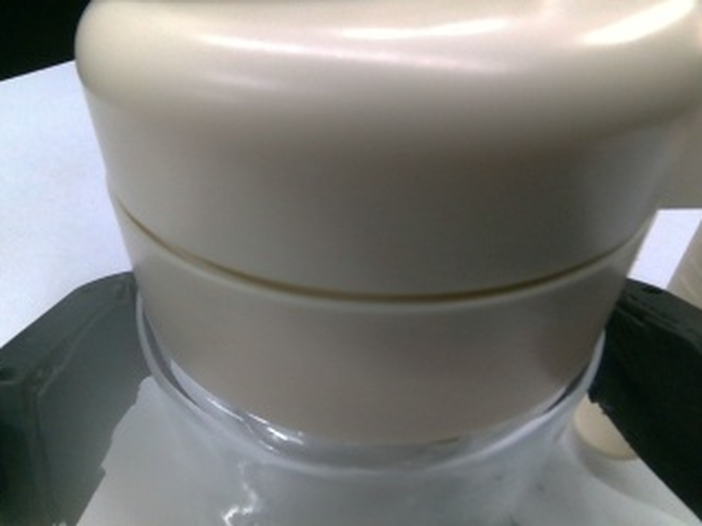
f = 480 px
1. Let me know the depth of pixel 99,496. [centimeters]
That's 12 centimeters.
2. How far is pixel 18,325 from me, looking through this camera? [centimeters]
About 16 centimeters from the camera.
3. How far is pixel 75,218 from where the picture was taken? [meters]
Approximately 0.21 meters.
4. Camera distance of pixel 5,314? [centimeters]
The camera is 17 centimeters from pixel 5,314.
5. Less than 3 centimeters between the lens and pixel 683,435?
No.
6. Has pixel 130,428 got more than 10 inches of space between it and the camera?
No.
